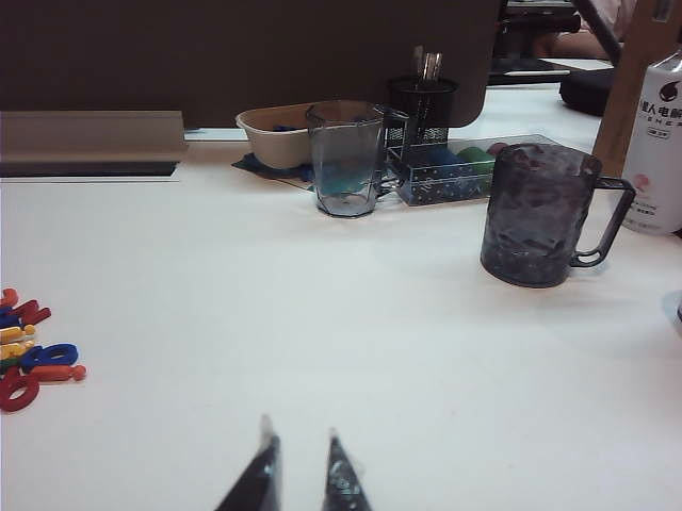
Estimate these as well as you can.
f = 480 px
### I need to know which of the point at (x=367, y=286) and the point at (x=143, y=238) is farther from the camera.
point at (x=143, y=238)

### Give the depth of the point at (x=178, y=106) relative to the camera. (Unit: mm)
672

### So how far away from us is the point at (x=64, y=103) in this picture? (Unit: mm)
662

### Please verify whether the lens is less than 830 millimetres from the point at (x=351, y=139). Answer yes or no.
Yes.

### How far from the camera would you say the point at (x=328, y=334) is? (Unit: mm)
343

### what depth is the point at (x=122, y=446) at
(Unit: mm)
261

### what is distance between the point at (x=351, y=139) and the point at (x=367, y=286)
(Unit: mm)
149

